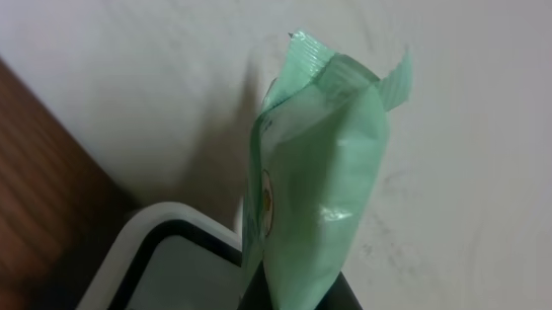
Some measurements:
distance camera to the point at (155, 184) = 223mm
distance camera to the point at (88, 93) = 199mm
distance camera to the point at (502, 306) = 198mm
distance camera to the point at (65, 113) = 210mm
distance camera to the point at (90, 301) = 114mm
